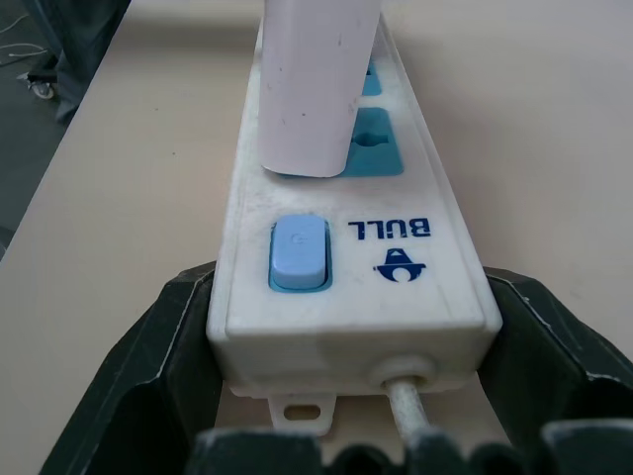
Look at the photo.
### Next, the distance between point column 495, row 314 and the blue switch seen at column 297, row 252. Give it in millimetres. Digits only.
39

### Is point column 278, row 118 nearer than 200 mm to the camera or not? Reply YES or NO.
YES

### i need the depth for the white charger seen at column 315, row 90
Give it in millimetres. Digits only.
80

